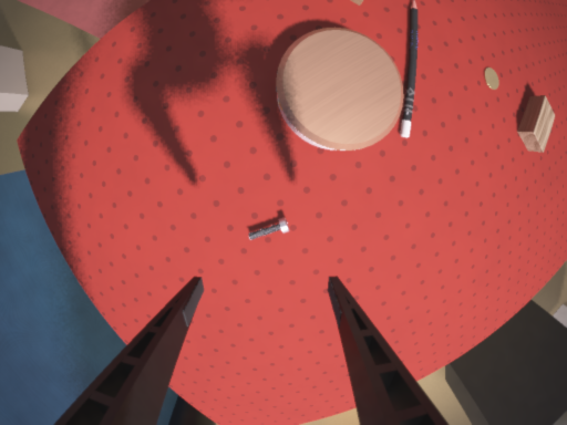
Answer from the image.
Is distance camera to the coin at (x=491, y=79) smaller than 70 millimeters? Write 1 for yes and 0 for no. 0
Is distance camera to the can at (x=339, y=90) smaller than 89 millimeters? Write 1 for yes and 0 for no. 0
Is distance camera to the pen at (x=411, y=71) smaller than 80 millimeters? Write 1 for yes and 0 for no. 0
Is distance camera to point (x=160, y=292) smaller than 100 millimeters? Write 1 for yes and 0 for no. 0
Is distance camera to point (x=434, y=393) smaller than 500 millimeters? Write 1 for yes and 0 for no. 0
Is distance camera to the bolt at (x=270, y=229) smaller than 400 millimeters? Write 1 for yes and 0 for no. 1
